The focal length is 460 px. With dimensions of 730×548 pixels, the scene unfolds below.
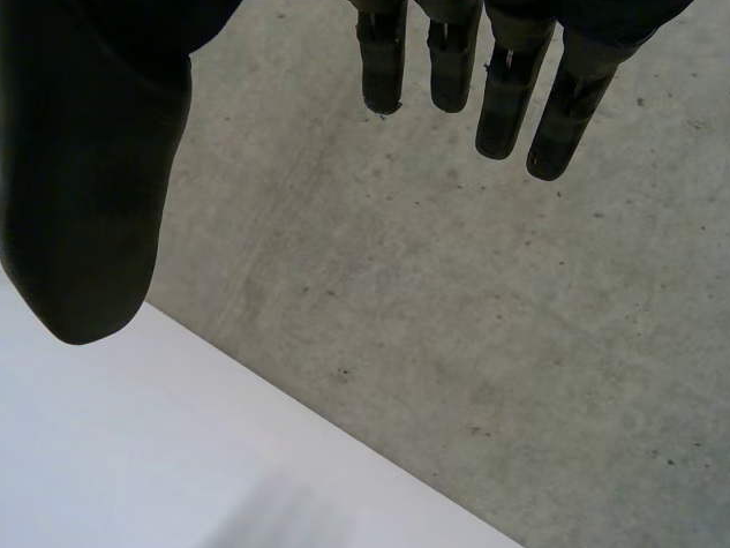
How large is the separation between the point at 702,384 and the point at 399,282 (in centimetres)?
41.7

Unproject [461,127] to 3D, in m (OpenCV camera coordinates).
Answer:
(0.134, -0.203, 0.629)

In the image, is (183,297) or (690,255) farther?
(183,297)

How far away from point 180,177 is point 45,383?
37.4 centimetres

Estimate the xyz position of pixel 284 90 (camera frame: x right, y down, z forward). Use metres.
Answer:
(-0.121, -0.274, 0.674)

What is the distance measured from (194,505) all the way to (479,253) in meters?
0.453

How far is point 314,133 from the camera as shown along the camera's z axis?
66.9 centimetres

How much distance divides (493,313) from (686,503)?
352 mm

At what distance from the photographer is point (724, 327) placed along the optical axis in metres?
0.580

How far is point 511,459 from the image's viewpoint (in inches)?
25.20

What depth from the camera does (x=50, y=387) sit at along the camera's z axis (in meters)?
0.448

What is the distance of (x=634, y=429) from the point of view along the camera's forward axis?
1.993 ft

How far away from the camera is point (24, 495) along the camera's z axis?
334 mm

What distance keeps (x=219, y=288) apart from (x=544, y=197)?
1.629 ft

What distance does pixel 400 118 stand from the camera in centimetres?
64.4

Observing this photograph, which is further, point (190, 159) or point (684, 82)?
point (190, 159)

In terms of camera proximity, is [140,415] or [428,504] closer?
[140,415]

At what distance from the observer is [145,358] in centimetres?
58.2

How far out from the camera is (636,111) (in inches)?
23.05

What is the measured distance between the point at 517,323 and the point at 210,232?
0.477 m

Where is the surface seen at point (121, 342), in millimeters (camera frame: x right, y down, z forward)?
(-317, 89, 587)
